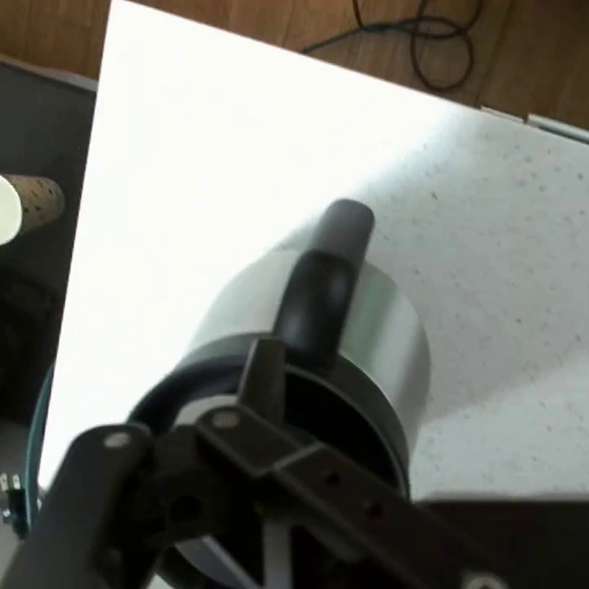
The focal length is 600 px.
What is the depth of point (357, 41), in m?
1.22
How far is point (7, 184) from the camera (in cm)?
71.6
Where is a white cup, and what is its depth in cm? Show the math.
Location: (7, 203)
Endpoints: (3, 244), (12, 175)
Span in the image = √((12 - 3)² + (244 - 175)²) = 70 px
Actual span ≈ 8.5 cm
Distance from the camera = focal length · actual span / span in the image = 600 · 8.5 / 70 = 72.9 cm
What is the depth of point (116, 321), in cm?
44.2
